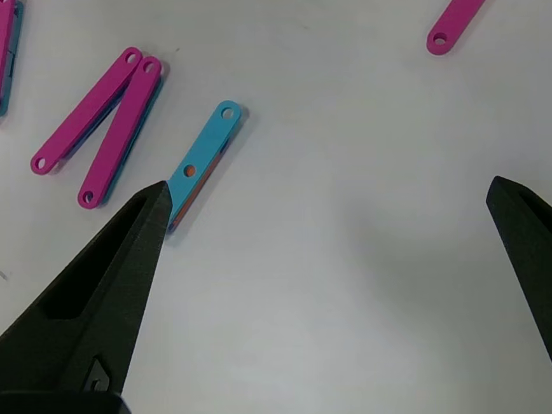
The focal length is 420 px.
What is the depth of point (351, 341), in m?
0.261
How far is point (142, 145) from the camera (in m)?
0.325
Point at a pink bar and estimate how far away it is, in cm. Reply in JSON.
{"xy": [140, 88], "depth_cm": 32.2}
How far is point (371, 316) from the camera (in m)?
0.262
